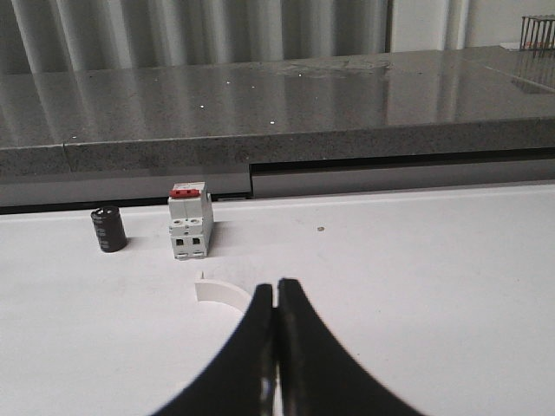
What's the distance to the spot at (x=338, y=320) from the camera position (millimeters)? No need to be exact. Just the number.
Answer:
372
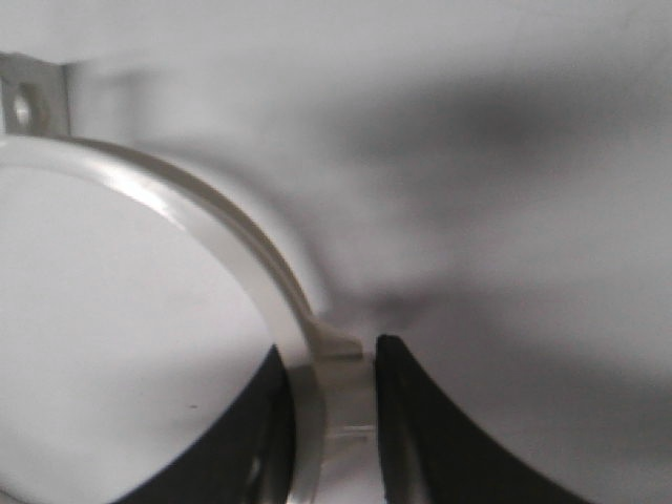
What's the distance to the spot at (x=610, y=256) from the camera position (millimeters)? No need to be exact. Just the number.
Answer:
133
